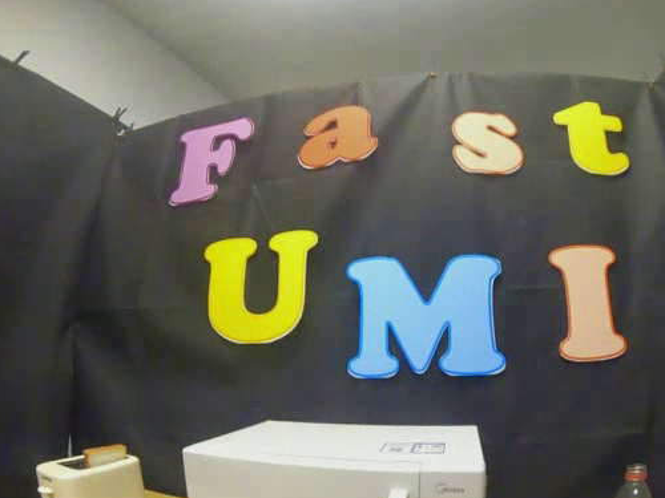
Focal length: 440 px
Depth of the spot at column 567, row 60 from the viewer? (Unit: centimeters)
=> around 209.1 centimeters
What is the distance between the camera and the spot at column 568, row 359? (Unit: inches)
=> around 31.0 inches
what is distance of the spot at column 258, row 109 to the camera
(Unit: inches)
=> around 51.8 inches
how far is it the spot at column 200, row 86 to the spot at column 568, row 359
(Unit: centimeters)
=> around 264.9 centimeters
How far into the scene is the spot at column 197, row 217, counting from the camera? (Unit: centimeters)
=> around 119.4 centimeters
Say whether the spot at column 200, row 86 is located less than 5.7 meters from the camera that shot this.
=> yes
